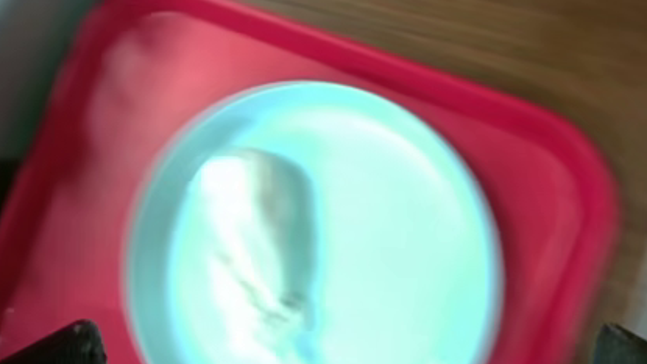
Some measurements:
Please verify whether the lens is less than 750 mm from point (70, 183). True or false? True
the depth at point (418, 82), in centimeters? 25.0 cm
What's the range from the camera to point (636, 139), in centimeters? 23.5 cm
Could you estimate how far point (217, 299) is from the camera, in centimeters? 27.3 cm
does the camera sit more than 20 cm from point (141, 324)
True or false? True
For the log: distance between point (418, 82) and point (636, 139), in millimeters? 108 mm
